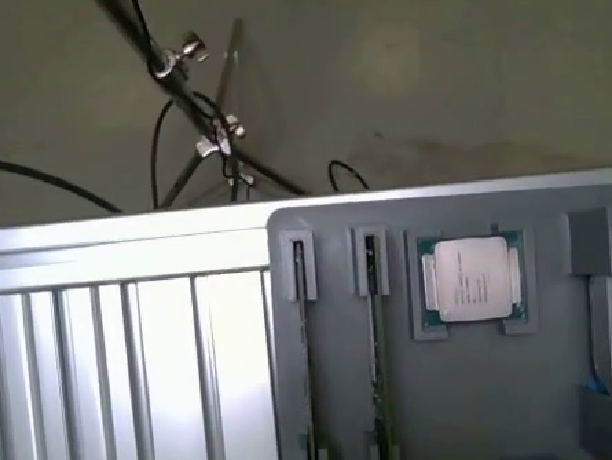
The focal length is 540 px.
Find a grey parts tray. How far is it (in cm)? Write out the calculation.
Location: (482, 393)
Endpoints: (277, 395), (588, 374)
Span in pixels = √((588 − 277)² + (395 − 374)²) = 312 px
True span ≈ 16.9 cm
Depth = focal length × true span / span in pixels = 540 × 16.9 / 312 = 29.2 cm
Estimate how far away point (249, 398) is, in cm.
30.4
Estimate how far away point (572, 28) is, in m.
1.153
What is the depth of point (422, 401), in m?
0.292
